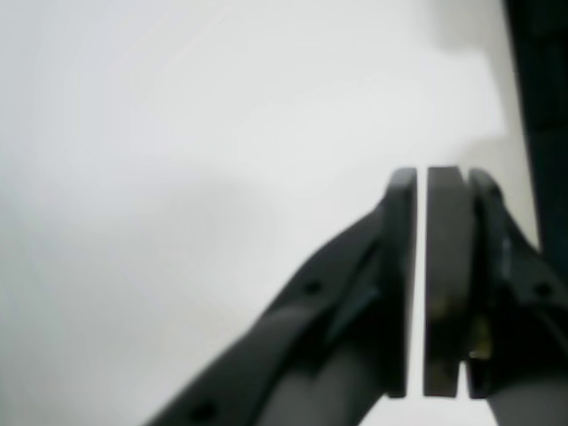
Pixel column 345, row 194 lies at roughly 22.4 centimeters from the camera.
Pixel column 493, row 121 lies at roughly 18.2 centimeters from the camera.
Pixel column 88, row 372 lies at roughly 34.7 centimeters from the camera.
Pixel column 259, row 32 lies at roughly 24.4 centimeters from the camera.
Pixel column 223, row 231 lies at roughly 26.9 centimeters from the camera.
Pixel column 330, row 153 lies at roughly 22.7 centimeters from the camera.
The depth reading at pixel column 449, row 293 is 9.3 centimeters.
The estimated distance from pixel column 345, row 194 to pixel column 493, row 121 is 6.9 centimeters.
